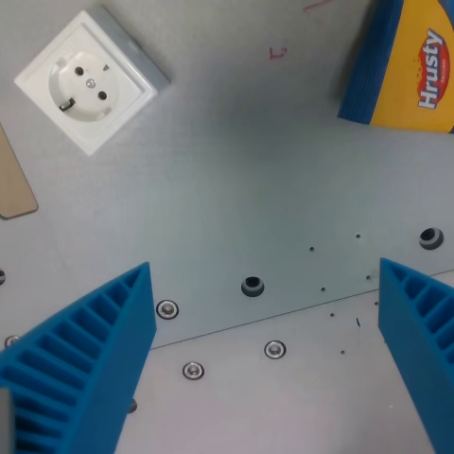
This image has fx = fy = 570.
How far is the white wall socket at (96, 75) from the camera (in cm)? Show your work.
Actual span ≈ 7.2 cm
Opposite edges: (52, 119), (132, 40)
Apparent span = √((132 − 52)² + (119 − 40)²) = 112 px
Distance = focal length × actual span ÷ apparent span = 570 × 7.2 ÷ 112 = 36.6 cm
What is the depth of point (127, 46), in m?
0.36
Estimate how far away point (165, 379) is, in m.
0.49
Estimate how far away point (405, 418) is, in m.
0.52
